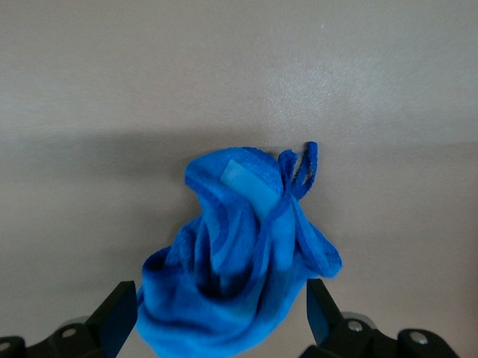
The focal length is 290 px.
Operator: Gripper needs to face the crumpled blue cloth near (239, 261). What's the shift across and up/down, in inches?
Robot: right: 0.4, up: 0.8
